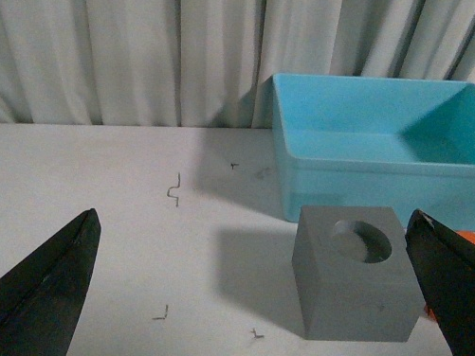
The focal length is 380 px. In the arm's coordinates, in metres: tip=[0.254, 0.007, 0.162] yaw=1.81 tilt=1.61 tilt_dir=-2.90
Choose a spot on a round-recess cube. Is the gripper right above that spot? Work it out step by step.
Round-recess cube: at (354, 281)
Going straight down, the gripper lands: below the image
Gap right in the image ≈ 0.112 m
Gap up in the image ≈ 0.129 m
Image right, in the arm's axes = (cos(yaw), sin(yaw)) = (cos(1.81), sin(1.81)) = (-0.237, 0.972)
Image up, in the arm's axes = (-sin(yaw), cos(yaw)) = (-0.972, -0.237)
Move = gap right × image right + gap up × image up = 0.112 × (-0.237, 0.972) + 0.129 × (-0.972, -0.237) = (-0.152, 0.078) m
New position = tip + move = (0.254, 0.007) + (-0.152, 0.078) = (0.102, 0.085) m
Distance to move = √((-0.152)² + 0.078²) = 0.171 m
Lined up (within 0.02 m)? 0.171 ≥ 0.02, so no
